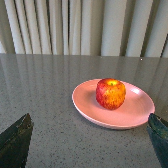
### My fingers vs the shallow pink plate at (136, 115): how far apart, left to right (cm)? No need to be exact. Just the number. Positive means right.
+13

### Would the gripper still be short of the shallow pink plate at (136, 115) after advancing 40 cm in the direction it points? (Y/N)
N

